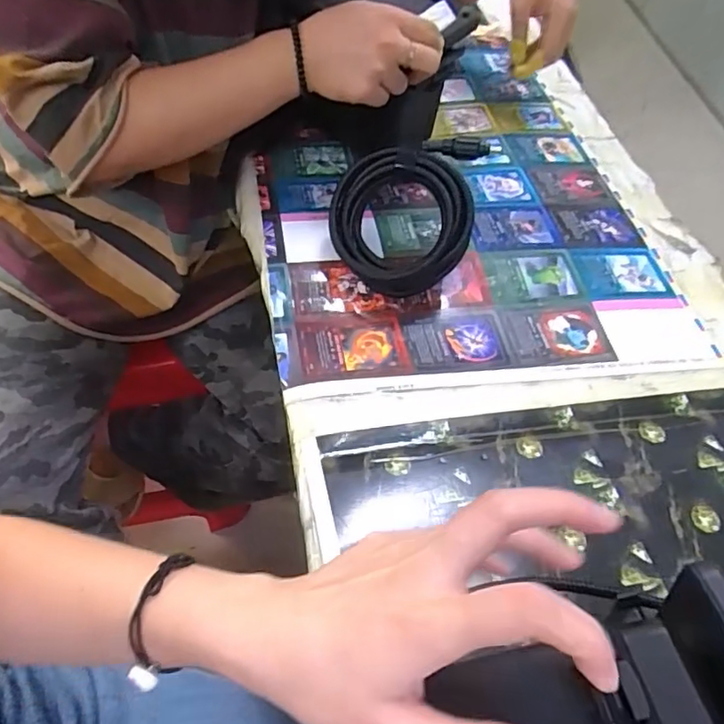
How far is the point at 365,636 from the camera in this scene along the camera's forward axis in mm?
216

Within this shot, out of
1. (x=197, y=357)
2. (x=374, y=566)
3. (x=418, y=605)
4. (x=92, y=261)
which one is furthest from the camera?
(x=197, y=357)

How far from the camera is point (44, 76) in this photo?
0.418m

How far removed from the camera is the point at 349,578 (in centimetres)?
23.9

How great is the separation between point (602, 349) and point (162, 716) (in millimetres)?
452

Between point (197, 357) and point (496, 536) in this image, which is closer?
point (496, 536)

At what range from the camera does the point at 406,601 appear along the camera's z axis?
0.218 meters

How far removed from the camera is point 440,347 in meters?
0.484

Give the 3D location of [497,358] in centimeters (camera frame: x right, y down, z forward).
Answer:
(11.1, -0.2, 48.4)

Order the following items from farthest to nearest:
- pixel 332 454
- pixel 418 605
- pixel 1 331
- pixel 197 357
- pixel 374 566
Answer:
pixel 197 357 → pixel 1 331 → pixel 332 454 → pixel 374 566 → pixel 418 605

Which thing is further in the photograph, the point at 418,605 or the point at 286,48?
the point at 286,48

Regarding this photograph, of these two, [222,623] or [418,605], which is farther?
[222,623]

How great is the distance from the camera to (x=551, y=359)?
491 mm

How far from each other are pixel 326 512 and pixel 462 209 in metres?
0.261

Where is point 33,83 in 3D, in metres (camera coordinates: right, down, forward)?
(-0.252, -0.213, 0.421)

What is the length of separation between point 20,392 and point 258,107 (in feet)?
1.136

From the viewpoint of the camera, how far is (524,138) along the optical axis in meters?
0.672

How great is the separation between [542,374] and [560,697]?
0.286 metres

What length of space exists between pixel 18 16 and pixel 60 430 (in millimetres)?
358

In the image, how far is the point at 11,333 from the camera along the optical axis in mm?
540

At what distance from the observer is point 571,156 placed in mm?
662

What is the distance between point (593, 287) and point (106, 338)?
19.72 inches

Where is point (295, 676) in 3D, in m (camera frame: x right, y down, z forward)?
(-0.026, 0.125, 0.217)
